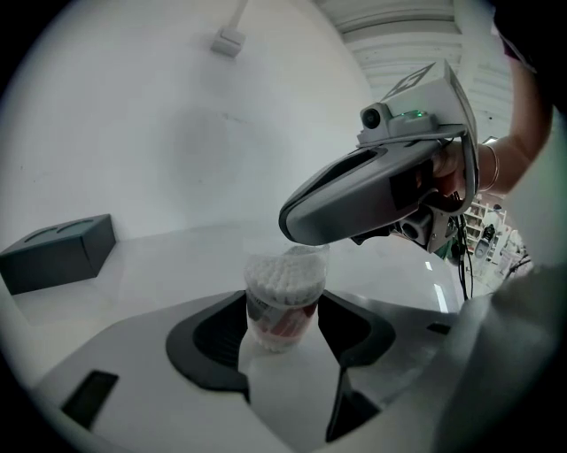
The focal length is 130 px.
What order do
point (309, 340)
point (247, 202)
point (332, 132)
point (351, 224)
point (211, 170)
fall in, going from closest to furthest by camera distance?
point (351, 224), point (309, 340), point (211, 170), point (247, 202), point (332, 132)

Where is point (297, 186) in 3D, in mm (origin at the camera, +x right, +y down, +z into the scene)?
(58, -171, 553)

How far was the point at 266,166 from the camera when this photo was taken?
421mm

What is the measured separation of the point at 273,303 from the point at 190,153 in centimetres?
36.0

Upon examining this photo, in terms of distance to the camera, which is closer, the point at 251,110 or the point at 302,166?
the point at 251,110

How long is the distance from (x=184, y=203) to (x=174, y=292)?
23.4 centimetres

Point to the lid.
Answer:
(310,257)

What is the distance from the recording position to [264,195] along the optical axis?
448mm

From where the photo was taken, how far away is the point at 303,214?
65 millimetres

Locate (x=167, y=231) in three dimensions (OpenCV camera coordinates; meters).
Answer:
(-0.282, 0.012, 0.267)

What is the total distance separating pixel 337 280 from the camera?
0.186m

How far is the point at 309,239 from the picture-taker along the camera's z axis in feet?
0.228

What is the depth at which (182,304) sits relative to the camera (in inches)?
4.38

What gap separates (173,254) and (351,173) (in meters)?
0.281

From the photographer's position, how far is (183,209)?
0.283 metres

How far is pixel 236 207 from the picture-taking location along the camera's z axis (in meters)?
0.386

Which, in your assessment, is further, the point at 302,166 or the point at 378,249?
the point at 302,166

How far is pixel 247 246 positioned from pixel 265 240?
54mm

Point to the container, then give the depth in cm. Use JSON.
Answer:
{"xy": [282, 305], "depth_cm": 6.8}
